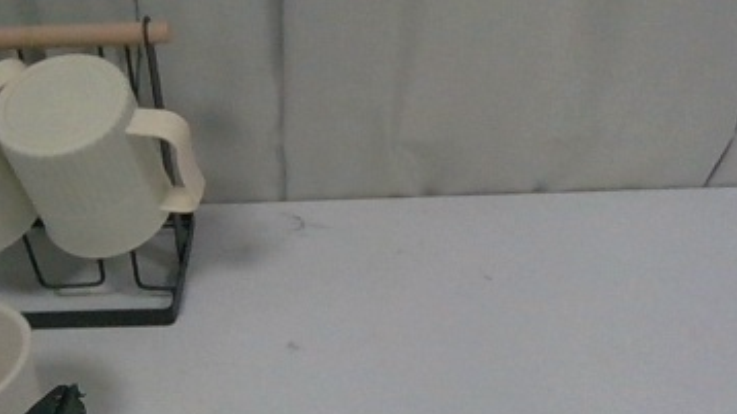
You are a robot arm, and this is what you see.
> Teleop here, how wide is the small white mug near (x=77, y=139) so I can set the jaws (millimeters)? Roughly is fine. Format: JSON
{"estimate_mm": 86}
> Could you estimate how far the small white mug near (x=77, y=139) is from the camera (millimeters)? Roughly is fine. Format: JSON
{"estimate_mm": 424}
